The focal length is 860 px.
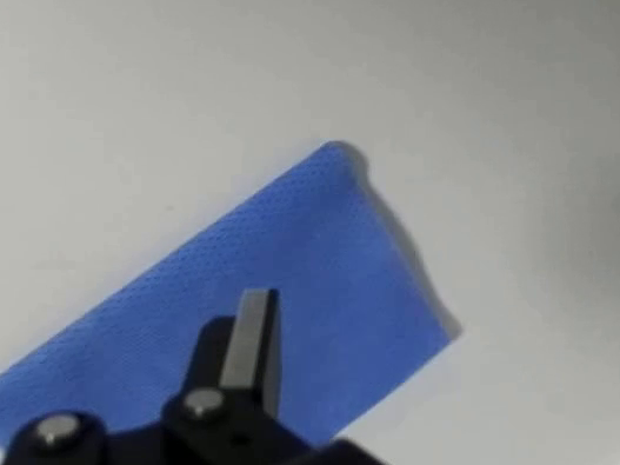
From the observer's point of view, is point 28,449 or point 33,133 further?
point 33,133

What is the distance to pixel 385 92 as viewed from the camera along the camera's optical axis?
15.25 inches

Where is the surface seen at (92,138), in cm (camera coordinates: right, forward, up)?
(-8.4, 34.0, 3.7)

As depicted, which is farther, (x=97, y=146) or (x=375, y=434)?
(x=375, y=434)

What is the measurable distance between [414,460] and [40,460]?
1.225 feet

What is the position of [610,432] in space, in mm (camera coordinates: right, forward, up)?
(180, 511, -120)

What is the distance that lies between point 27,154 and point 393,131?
0.159m

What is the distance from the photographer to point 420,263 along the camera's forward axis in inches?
16.60

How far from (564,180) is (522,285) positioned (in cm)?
5.9

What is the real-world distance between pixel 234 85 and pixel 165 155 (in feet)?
0.133

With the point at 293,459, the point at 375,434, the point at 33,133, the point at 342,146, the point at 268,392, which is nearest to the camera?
the point at 293,459

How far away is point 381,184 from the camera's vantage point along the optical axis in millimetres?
400

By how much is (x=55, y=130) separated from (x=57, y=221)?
0.036 metres

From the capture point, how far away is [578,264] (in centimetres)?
46.6

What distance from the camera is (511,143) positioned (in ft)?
1.393

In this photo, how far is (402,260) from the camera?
411 mm

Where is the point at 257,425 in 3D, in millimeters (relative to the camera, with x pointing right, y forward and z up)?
(-7, 113, -25)

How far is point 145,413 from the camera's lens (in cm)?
37.5

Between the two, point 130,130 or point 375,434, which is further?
point 375,434

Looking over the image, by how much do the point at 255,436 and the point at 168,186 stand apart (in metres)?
0.256

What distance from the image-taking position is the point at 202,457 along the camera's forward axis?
10.7 centimetres

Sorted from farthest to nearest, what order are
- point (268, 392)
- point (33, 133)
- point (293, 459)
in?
point (33, 133), point (268, 392), point (293, 459)

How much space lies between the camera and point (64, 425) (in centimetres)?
11.0
